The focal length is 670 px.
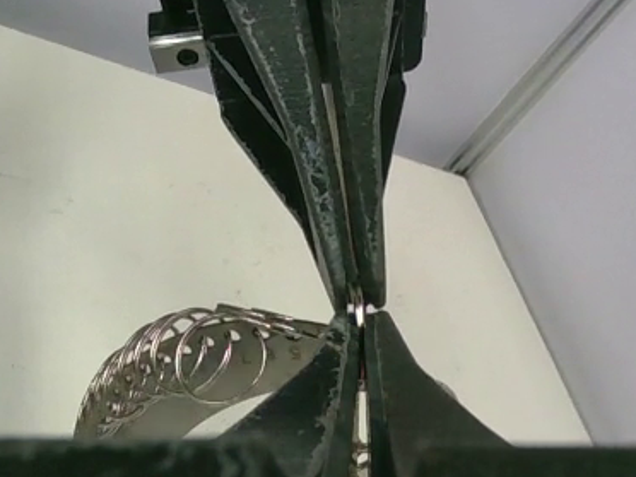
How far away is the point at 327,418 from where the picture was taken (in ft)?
0.283

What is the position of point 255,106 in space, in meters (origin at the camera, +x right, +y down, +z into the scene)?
(-0.016, -0.035, 0.178)

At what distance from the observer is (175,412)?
0.172 metres

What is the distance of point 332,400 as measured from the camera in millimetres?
92

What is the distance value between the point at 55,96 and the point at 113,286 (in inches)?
8.73

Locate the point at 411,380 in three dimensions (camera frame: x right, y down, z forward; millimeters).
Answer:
(14, 22, 101)

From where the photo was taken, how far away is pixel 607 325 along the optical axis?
0.781 m

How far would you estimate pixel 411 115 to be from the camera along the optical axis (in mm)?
964

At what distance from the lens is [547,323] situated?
0.857m

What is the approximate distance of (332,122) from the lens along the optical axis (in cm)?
14.2

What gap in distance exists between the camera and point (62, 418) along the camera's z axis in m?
0.455

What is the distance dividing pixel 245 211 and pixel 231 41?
1.714 feet

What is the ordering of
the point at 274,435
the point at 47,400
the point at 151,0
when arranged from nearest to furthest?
1. the point at 274,435
2. the point at 47,400
3. the point at 151,0

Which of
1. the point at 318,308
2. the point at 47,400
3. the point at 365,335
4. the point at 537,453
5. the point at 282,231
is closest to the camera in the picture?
the point at 537,453

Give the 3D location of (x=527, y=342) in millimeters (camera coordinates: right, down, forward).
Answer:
(260, 129, 804)

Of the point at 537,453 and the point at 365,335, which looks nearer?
the point at 537,453

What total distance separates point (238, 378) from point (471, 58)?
2.708 ft

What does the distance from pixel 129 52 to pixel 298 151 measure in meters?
0.720

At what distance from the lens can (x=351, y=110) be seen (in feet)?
0.450

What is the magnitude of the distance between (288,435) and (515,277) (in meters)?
0.881

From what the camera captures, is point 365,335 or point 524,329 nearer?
point 365,335

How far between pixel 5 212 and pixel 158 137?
19.2 cm
